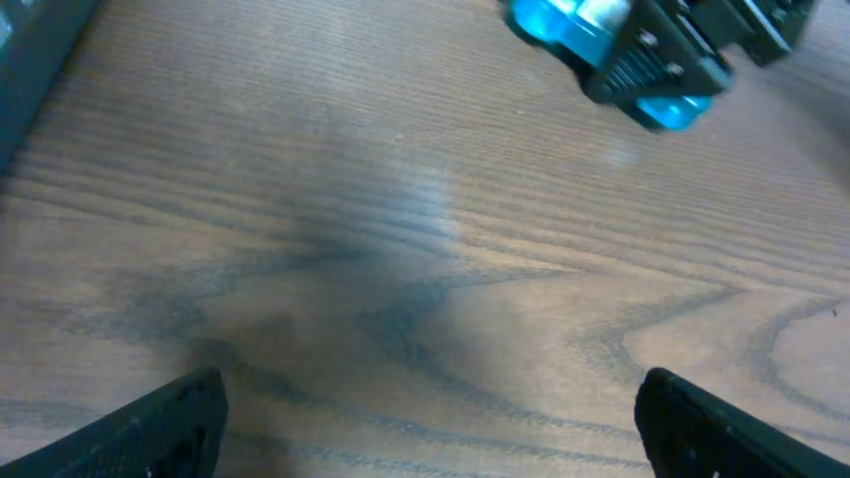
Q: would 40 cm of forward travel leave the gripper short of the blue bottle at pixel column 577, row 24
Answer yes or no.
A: no
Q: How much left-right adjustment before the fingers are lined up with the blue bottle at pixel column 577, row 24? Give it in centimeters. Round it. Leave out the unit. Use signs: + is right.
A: 9
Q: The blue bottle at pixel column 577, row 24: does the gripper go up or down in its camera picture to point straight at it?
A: up
